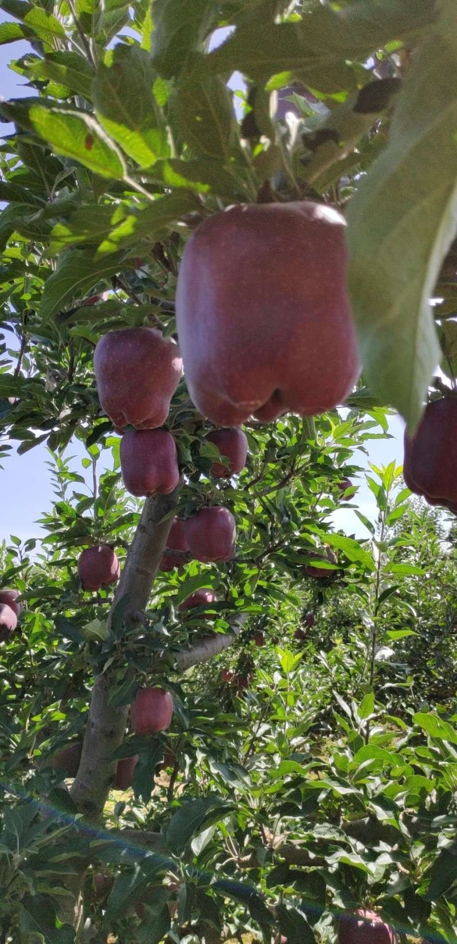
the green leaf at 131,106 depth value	18.3 inches
